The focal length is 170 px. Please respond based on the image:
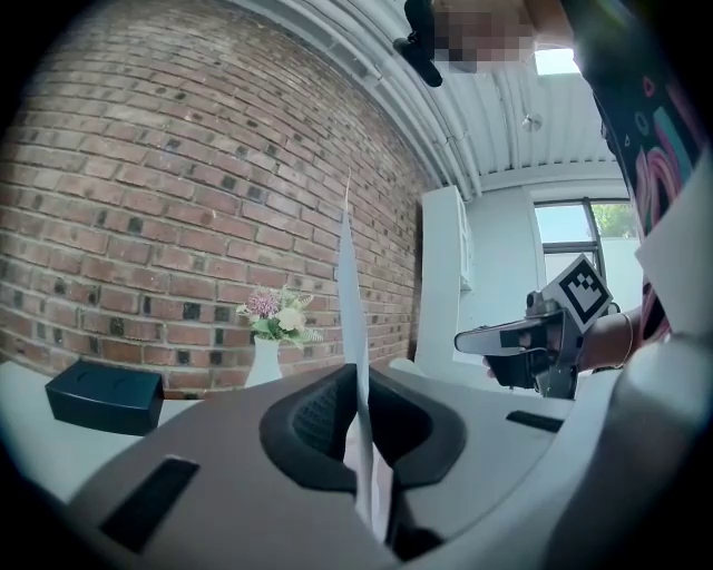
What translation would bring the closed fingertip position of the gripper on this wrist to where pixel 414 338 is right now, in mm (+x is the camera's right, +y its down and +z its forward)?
(448, 383, 1113)

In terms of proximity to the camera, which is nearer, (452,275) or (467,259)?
(452,275)

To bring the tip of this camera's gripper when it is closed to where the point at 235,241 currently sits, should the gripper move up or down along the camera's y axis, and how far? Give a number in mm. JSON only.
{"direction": "up", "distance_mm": 168}

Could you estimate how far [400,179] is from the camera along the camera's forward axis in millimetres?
1099

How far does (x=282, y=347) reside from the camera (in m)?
0.499

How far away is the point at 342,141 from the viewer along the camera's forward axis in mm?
690

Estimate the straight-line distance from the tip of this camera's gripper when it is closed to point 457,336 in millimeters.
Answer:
156

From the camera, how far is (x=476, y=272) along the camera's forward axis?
189.7 cm

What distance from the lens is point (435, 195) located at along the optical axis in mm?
1160

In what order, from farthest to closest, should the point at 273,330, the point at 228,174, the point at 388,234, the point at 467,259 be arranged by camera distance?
1. the point at 467,259
2. the point at 388,234
3. the point at 228,174
4. the point at 273,330

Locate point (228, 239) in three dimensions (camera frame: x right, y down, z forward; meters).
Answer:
(-0.343, -0.116, 0.389)

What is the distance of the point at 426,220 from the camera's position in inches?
46.65

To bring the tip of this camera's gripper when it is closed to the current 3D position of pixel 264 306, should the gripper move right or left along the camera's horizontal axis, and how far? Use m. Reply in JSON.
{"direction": "left", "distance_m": 0.188}

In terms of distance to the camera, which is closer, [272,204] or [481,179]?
[272,204]

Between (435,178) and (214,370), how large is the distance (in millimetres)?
2521

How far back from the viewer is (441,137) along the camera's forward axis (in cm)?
117.0

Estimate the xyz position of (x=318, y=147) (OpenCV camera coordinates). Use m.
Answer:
(-0.157, -0.567, 0.589)

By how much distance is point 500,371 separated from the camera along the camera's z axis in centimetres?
16.5

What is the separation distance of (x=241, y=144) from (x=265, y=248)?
1.167 ft

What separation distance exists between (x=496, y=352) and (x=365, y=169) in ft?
3.163

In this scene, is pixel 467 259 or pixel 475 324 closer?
pixel 467 259

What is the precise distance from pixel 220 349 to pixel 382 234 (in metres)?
0.870

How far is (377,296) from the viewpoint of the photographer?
865 millimetres

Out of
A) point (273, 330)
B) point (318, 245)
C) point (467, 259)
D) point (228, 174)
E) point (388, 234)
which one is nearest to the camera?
point (273, 330)

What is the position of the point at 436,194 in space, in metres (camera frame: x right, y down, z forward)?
(0.626, -0.687, 1.154)

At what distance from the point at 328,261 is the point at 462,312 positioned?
1494mm

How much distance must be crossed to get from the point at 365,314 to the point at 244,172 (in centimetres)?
73.7
